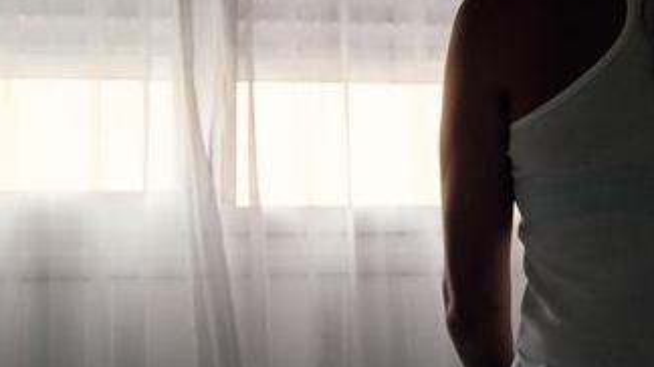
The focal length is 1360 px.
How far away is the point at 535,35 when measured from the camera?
1074 millimetres

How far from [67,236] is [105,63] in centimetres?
30

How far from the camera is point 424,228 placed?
2.45 metres

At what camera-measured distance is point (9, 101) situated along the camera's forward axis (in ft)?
7.51

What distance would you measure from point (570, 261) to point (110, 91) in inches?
55.3

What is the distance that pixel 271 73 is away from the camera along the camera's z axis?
2.39 m

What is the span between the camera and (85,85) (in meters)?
2.32

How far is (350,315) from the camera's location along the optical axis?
2.41 m

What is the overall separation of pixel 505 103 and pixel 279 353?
1.39 m

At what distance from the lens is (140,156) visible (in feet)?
7.68

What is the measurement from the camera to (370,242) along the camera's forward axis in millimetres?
2428

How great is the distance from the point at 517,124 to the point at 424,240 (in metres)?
1.38

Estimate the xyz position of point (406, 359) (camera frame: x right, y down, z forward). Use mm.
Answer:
(142, 314, 2450)

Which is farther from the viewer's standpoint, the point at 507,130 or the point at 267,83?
the point at 267,83

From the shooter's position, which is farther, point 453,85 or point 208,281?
point 208,281

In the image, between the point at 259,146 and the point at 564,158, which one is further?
the point at 259,146

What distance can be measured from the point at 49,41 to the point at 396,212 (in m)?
0.68

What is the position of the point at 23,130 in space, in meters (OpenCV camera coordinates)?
(-0.51, -0.09, 2.31)

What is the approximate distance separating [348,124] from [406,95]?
130 millimetres

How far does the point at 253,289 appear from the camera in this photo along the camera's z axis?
2.37 m

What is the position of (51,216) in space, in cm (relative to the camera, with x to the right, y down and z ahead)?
(-47, 6, 233)
